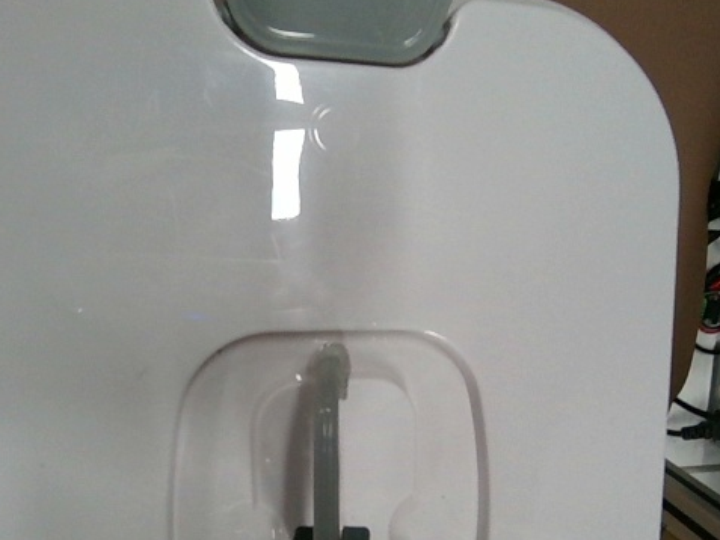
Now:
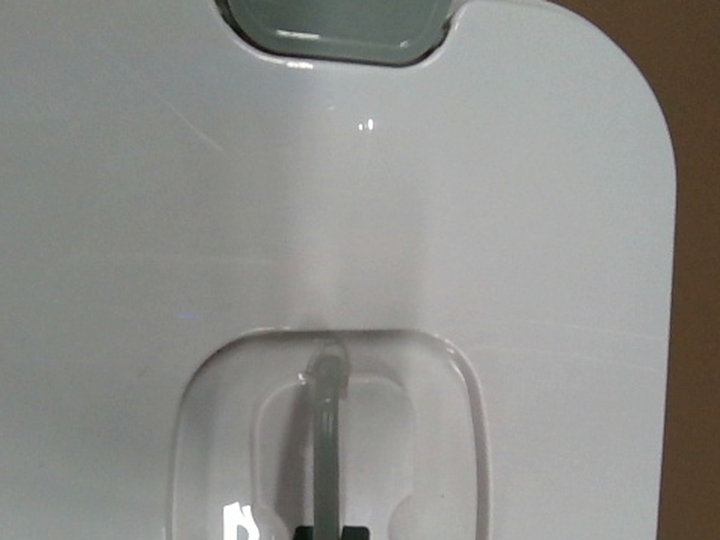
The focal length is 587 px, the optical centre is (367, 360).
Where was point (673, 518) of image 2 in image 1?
out of view
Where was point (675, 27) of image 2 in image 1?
hidden
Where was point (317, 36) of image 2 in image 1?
moved
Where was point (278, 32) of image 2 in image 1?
moved
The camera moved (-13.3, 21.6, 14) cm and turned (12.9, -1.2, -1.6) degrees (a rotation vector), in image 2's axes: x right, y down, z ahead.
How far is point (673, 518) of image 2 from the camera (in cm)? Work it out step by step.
Same point in image 1: out of view, so can't triangulate
Estimated depth ≈ 39.3 cm
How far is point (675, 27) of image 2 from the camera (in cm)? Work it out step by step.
Same point in image 1: hidden, so can't triangulate
Estimated depth ≈ 35.8 cm
